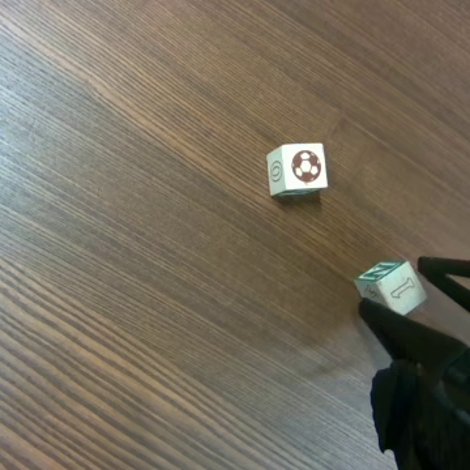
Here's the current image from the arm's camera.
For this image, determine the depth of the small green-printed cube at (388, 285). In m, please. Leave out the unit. 0.285
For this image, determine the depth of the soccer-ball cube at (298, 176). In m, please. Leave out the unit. 0.277
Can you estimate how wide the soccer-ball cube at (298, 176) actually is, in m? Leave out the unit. 0.036
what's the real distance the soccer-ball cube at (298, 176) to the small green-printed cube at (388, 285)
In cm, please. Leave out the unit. 9.6
